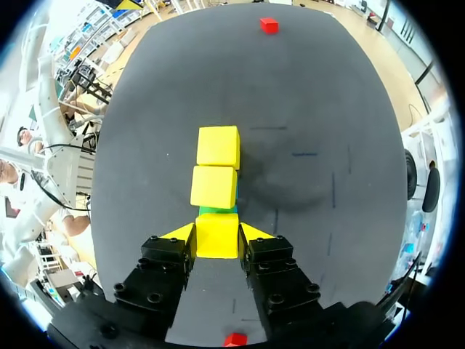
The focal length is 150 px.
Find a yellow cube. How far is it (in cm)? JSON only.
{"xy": [219, 147], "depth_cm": 11.5}
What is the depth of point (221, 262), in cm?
18.3
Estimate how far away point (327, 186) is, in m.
0.169
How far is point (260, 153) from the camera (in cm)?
19.5
